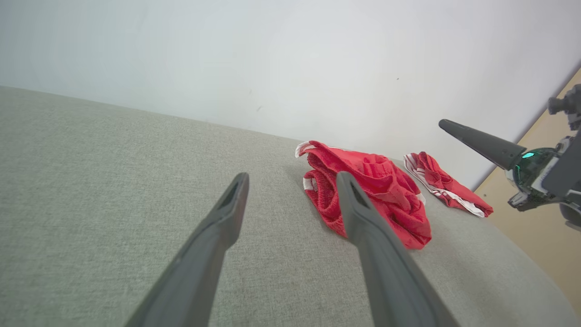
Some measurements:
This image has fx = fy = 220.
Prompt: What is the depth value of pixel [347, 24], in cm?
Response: Around 51.2 cm.

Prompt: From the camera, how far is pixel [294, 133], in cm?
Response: 62.8 cm.

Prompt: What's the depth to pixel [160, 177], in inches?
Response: The depth is 8.8 in.

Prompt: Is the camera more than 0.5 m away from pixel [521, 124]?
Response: Yes.

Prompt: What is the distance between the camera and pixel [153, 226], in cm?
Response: Its depth is about 17.8 cm.

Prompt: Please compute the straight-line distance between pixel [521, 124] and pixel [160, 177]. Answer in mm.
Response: Close to 1261 mm.

